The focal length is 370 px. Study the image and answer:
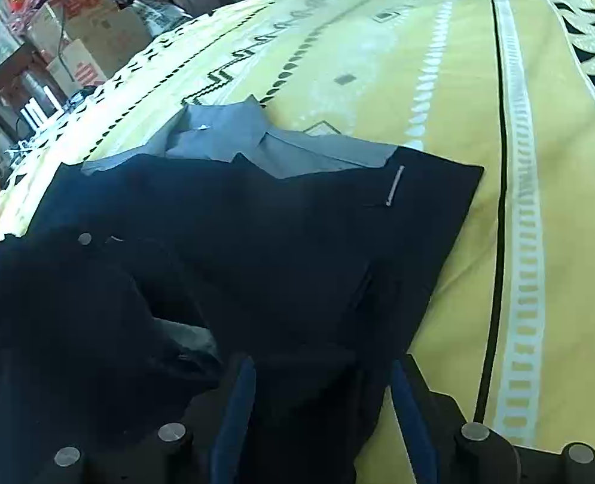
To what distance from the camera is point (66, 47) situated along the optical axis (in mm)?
1278

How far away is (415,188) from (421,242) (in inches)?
1.80

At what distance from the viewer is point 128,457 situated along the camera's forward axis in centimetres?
6.1

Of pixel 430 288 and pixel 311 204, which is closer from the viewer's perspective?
pixel 430 288

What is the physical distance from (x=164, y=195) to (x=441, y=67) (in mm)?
281

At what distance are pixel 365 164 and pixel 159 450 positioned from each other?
0.763 ft

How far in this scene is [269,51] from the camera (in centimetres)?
48.9

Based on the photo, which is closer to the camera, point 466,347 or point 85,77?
point 466,347

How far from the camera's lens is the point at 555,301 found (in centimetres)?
14.0

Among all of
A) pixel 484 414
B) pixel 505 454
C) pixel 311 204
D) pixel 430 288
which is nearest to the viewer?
pixel 505 454

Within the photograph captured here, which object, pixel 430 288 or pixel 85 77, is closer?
pixel 430 288

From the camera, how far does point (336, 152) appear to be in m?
0.281

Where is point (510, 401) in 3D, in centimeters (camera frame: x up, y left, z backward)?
(-6.3, -8.6, -12.2)

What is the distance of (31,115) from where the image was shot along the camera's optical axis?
1.374 m

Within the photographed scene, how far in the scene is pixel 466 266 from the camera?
17.4 cm

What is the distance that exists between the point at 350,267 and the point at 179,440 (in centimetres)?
13.7

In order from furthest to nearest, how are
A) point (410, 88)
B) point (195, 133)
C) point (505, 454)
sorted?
point (195, 133) → point (410, 88) → point (505, 454)

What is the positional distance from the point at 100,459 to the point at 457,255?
179 mm

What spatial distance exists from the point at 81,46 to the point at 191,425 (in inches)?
69.25

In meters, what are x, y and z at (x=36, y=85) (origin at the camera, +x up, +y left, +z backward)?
(0.790, 1.279, -1.365)

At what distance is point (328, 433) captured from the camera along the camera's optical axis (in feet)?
0.422

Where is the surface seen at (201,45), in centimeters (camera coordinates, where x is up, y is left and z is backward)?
(42.3, 21.0, -70.2)

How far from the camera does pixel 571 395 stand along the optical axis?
110 mm
